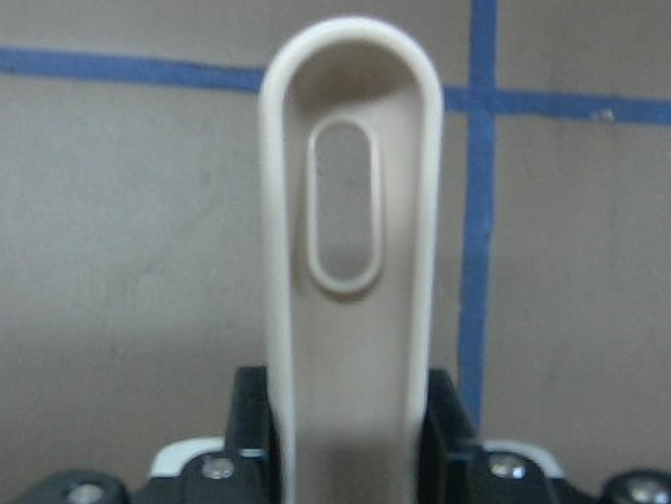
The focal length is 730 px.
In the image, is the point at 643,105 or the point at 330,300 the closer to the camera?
the point at 330,300

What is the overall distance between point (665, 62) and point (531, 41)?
0.167 feet

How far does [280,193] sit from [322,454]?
58 mm

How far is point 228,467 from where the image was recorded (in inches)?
4.23

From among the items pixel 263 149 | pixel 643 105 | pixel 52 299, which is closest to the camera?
pixel 263 149

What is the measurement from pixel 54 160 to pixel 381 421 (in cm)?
17.0

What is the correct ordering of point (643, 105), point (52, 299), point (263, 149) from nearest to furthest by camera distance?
point (263, 149) < point (52, 299) < point (643, 105)

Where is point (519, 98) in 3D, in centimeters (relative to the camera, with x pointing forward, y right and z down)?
(27.5, 6.8, -5.7)

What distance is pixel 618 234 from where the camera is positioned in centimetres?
27.3

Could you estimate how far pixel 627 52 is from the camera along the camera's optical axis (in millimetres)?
281

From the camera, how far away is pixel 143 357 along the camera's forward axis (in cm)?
25.4

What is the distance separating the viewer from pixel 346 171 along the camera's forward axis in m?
0.263

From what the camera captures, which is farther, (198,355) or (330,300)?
(198,355)

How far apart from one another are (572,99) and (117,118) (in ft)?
0.555

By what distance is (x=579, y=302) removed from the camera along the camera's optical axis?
10.59 inches

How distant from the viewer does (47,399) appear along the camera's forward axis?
24.9 cm

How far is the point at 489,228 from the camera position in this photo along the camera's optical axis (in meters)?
0.269

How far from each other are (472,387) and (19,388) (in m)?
0.160

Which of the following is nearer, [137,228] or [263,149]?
[263,149]

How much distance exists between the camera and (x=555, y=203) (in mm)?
272

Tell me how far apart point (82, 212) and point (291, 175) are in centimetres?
14.1

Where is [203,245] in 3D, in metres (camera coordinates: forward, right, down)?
(0.260, -0.048, -0.002)

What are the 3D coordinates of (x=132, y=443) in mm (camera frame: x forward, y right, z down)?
(250, -71, 67)
